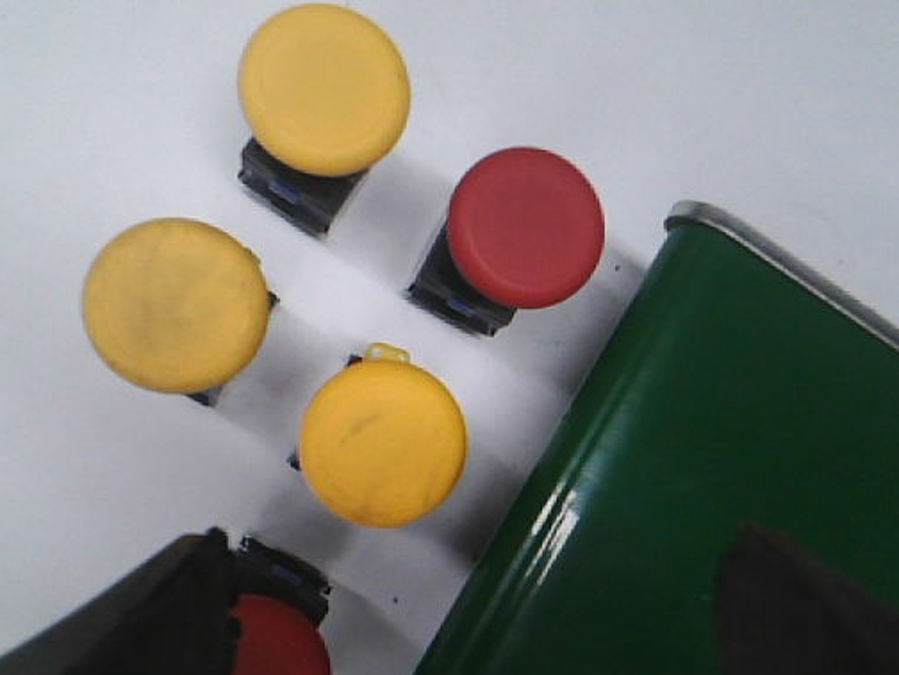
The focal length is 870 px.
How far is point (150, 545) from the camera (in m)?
0.26
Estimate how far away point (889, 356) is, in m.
0.23
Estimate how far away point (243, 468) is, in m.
0.26
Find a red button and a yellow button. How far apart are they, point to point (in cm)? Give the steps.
Red button: pixel (525, 213), depth ≈ 20.5 cm
Yellow button: pixel (323, 79), depth ≈ 19.7 cm
Offset in the image plane ≈ 5.4 cm
Depth offset = 20.5 − 19.7 = 0.8 cm
Straight-line distance = √(offset in the image plane² + depth offset²) = √(5.4² + 0.8²) = 5.5 cm
